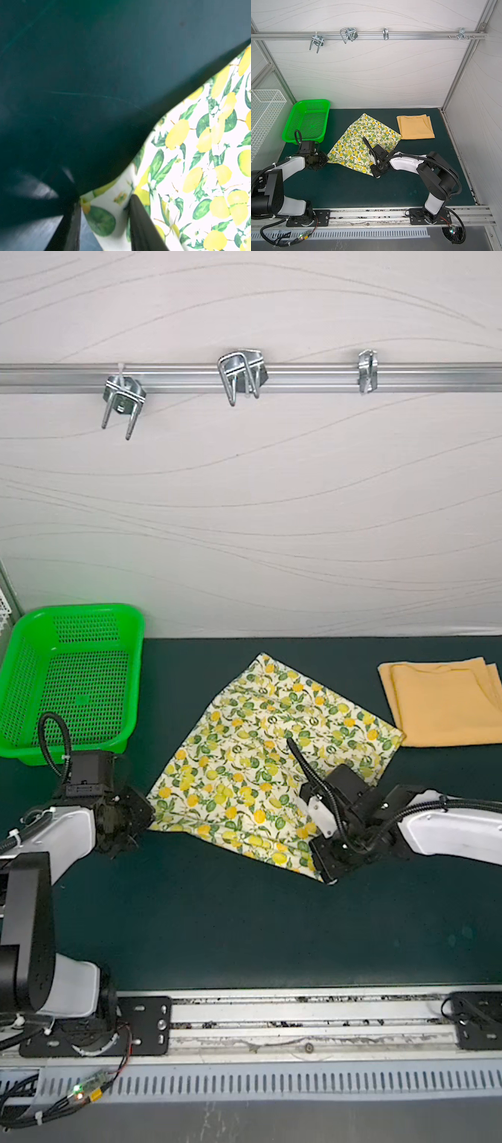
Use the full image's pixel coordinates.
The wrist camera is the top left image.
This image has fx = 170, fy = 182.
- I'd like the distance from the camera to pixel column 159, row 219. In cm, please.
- 12.2 centimeters from the camera.
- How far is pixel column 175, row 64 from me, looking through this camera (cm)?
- Estimated at 10.8 centimeters.
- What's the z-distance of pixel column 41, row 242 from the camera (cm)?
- The depth is 9.0 centimeters.
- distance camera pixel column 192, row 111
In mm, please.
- Depth: 124 millimeters.
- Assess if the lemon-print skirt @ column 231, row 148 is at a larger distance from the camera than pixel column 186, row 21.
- Yes.
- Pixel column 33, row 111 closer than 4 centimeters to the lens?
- No.
